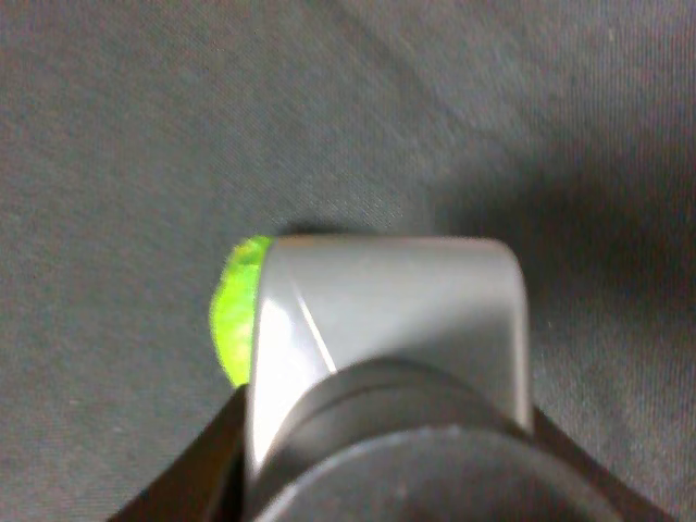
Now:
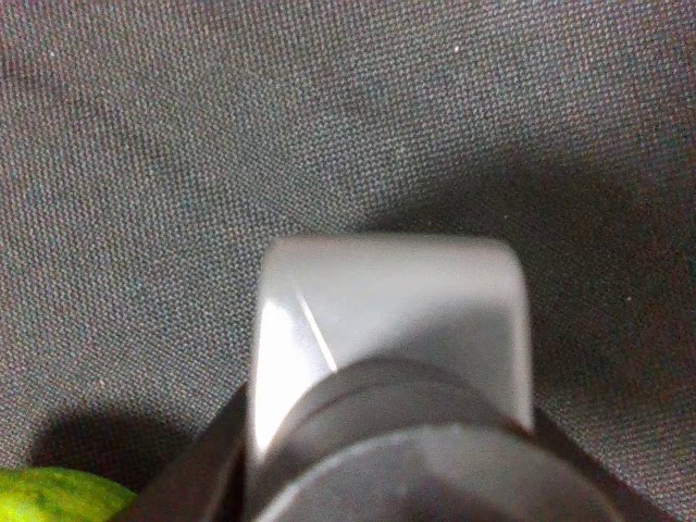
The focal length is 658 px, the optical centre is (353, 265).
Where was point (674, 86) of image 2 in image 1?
out of view
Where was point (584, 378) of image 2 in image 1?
[655, 265]
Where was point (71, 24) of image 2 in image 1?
out of view
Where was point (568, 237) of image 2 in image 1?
[664, 171]
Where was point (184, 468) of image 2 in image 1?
on the gripper
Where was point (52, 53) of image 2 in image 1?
out of view
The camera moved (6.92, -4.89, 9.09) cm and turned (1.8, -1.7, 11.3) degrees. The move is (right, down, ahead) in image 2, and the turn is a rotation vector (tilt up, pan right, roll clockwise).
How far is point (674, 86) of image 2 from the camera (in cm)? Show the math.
Same point in image 1: out of view, so can't triangulate
Depth ≈ 18.7 cm
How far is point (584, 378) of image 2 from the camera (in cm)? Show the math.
Same point in image 1: (655, 265)
Lens distortion: small
Without the rotation = (655, 265) rotated by (-1.8, 1.7, -11.3) degrees = (675, 224)
Parallax in y = 224 − 378 = -154 px
Pixels from centre = 224 − 265 = -41 px
Depth = (focal length × move down − pixels from centre × move ahead) / parallax = (658 × (-4.89) − (-41) × 9.09) / (-154) = (-3217.62 − (-372.69)) / (-154) = -2844.93 / (-154) = 18.5 cm
